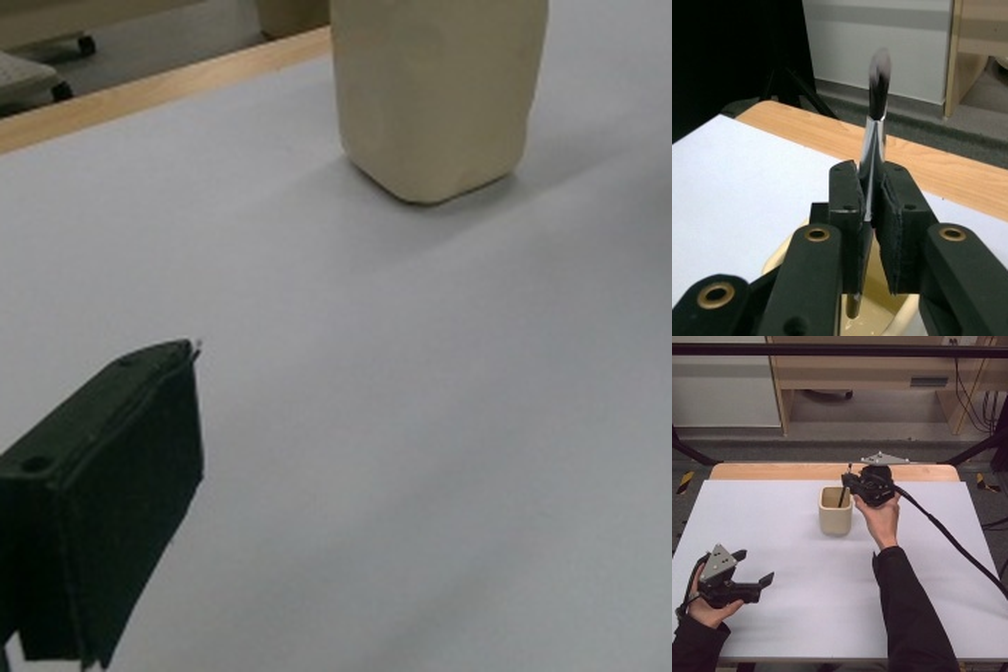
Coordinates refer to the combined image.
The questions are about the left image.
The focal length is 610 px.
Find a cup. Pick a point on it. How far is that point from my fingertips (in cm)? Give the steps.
Where the fingertips would meet: pixel (436, 376), depth ≈ 11.4 cm
Cup: pixel (438, 90), depth ≈ 25.9 cm
Forward = object depth - fingertip depth = 25.9 - 11.4 = 14.5 cm
Right of the fingertips ≈ 1.3 cm
Down from the fingertips ≈ -11.2 cm
Distance = √(forward² + right² + down²) = √(14.5² + 1.3² + (-11.2)²) = 18.4 cm
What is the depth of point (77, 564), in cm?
6.5
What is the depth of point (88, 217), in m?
0.31
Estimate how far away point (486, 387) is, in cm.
23.0
